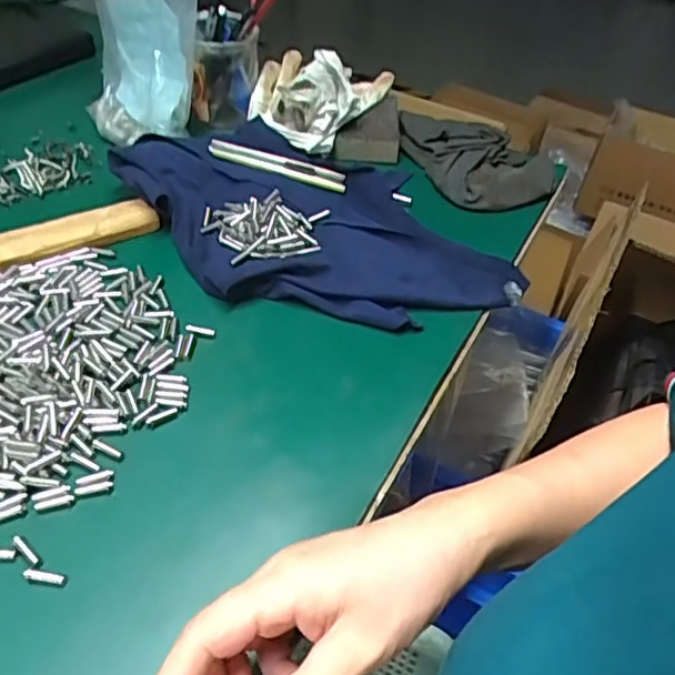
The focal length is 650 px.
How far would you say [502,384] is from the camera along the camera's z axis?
72.9 cm

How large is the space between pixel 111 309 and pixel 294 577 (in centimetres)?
29.3

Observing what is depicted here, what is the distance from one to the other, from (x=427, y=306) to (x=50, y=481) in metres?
0.292

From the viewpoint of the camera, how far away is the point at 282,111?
64.9cm

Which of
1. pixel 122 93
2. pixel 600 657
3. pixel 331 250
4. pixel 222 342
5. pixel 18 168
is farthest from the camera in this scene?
pixel 122 93

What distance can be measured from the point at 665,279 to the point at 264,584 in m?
0.698

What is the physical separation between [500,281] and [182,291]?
0.840 feet

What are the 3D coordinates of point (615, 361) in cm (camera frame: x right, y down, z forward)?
(33.0, 2.8, 76.7)

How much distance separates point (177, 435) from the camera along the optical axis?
412mm

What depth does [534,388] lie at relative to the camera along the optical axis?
0.808m

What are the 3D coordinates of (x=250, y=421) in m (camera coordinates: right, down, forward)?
(-0.057, 0.055, 0.424)

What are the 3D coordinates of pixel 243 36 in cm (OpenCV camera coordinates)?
(-9.1, -29.1, 62.5)

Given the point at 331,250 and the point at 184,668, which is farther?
the point at 331,250

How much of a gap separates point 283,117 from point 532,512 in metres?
0.484

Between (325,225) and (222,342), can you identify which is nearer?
(222,342)

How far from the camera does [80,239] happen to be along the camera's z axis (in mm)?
522

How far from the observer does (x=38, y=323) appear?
46.7 centimetres

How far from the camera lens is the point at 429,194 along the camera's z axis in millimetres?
628

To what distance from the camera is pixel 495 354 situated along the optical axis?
788mm

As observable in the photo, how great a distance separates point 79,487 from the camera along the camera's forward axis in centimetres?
37.7

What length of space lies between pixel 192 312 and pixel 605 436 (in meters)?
0.296

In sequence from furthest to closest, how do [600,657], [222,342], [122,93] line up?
[122,93] > [222,342] > [600,657]

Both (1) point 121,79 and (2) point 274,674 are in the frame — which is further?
(1) point 121,79
